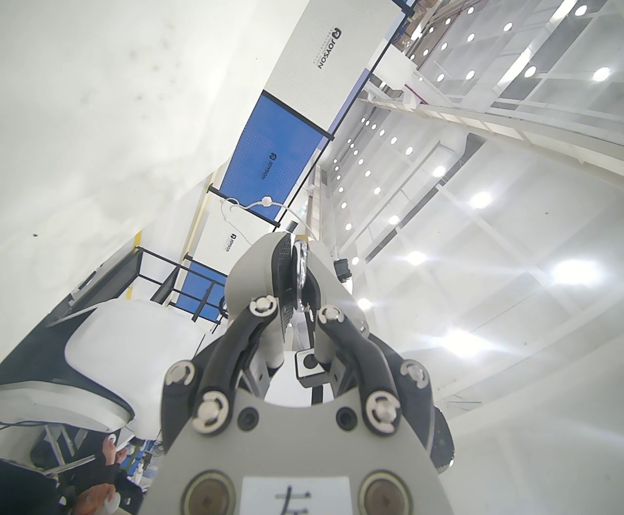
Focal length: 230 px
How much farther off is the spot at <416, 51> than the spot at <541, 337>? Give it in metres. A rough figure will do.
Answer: approximately 5.8 m
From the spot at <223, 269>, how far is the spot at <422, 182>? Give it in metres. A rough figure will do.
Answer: approximately 8.8 m
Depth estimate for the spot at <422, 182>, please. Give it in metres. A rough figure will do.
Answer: approximately 9.4 m
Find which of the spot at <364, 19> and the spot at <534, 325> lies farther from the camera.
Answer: the spot at <534, 325>
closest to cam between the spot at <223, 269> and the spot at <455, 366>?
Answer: the spot at <223, 269>
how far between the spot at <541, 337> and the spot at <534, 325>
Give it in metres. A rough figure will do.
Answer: approximately 0.3 m
